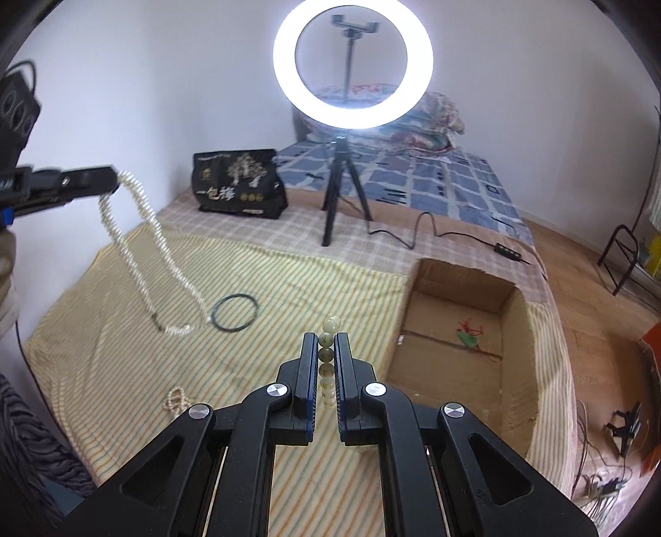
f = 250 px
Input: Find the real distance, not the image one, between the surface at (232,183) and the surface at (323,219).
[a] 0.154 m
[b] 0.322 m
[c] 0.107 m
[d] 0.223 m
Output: d
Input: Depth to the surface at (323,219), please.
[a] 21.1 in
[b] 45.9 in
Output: a
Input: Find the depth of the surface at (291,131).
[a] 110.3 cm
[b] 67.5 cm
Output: a
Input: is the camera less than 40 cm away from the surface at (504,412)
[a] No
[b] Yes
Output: b
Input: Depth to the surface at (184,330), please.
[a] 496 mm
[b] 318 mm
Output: b
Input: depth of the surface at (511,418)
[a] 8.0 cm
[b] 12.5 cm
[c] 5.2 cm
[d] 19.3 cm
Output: d
